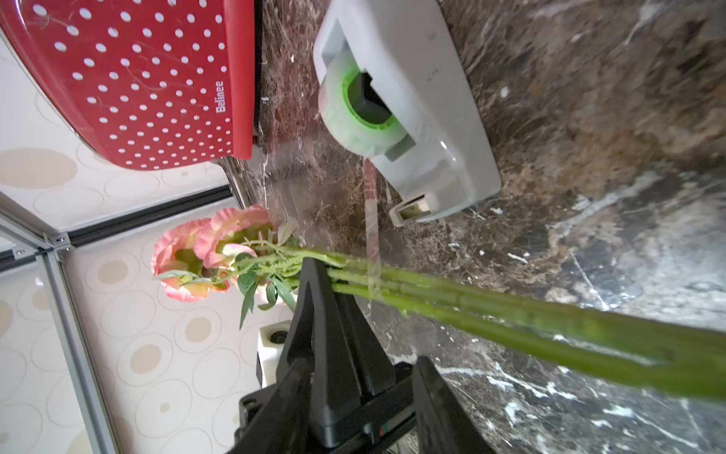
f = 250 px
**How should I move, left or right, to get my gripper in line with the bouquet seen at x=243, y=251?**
left

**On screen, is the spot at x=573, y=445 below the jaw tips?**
yes

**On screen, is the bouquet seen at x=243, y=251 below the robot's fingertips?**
no

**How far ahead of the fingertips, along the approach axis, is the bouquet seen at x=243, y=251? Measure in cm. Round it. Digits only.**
11

